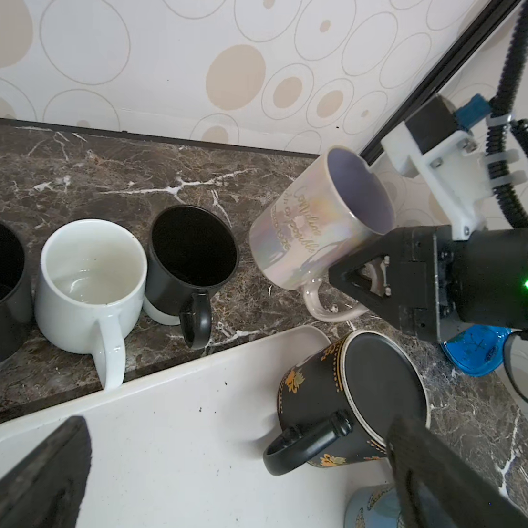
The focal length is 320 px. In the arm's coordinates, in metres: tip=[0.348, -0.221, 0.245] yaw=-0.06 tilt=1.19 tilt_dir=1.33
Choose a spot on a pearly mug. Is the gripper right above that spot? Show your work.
Pearly mug: at (298, 235)
Going straight down, the gripper lands at: (119, 501)
Error right in the image ≈ 0.085 m
Error up in the image ≈ 0.164 m
Image right, in the arm's axes = (cos(yaw), sin(yaw)) = (cos(-0.06), sin(-0.06)) = (0.998, -0.060)
Image up, in the arm's axes = (-sin(yaw), cos(yaw)) = (0.060, 0.998)
Move = error right · image right + error up · image up = 0.085 · (0.998, -0.060) + 0.164 · (0.060, 0.998) = (0.095, 0.159) m
Goal = tip + move = (0.348, -0.221) + (0.095, 0.159) = (0.443, -0.062) m
Distance to move = √(0.095² + 0.159²) = 0.185 m
Lined up (within 0.02 m)? 0.185 ≥ 0.02, so no
